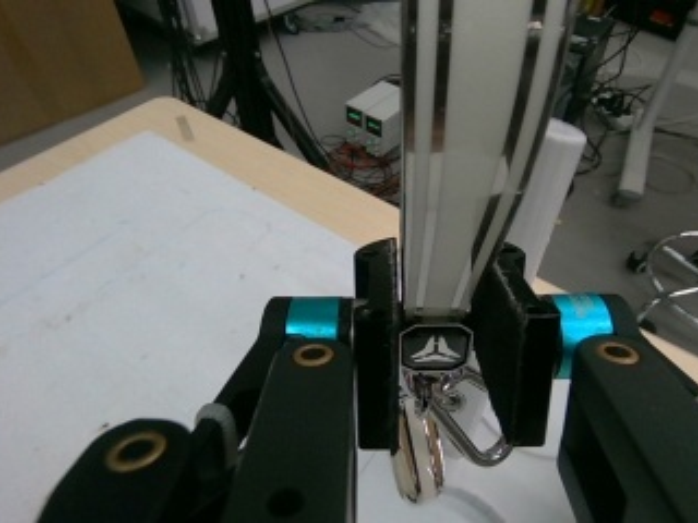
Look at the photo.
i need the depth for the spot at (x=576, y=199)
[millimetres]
The spot at (x=576, y=199) has a depth from the camera of 1402 mm.
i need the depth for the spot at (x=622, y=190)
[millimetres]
The spot at (x=622, y=190) has a depth from the camera of 1330 mm.
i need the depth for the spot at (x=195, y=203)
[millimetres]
The spot at (x=195, y=203) has a depth from the camera of 505 mm.
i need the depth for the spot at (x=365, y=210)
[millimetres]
The spot at (x=365, y=210) has a depth from the camera of 513 mm.
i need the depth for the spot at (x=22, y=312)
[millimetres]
The spot at (x=22, y=312) has a depth from the camera of 420 mm.
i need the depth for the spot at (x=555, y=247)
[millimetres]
The spot at (x=555, y=247) has a depth from the camera of 1274 mm.
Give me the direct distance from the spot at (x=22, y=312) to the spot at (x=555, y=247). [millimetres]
Going straight from the spot at (x=22, y=312) to the spot at (x=555, y=247) covers 1207 mm.
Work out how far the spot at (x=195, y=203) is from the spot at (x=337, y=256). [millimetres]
The spot at (x=195, y=203) and the spot at (x=337, y=256) are 169 mm apart.
